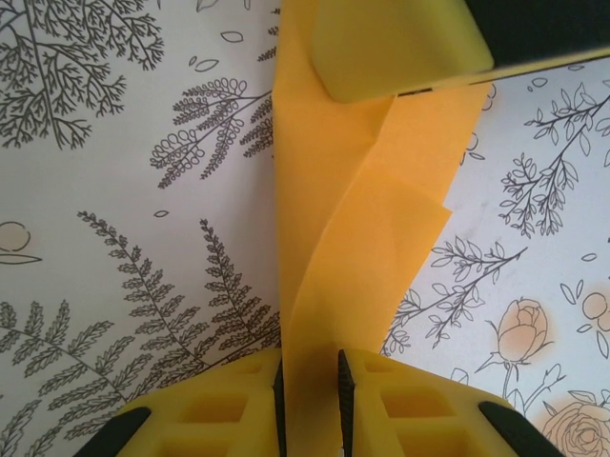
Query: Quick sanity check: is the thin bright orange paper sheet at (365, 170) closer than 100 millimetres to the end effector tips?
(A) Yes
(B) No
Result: A
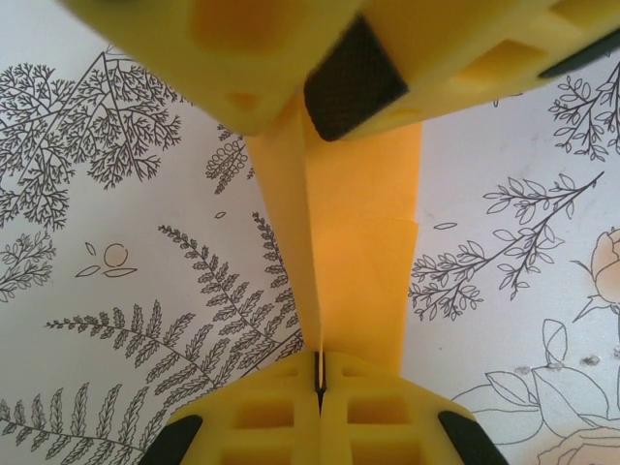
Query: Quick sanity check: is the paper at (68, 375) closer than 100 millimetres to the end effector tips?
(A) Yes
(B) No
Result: A
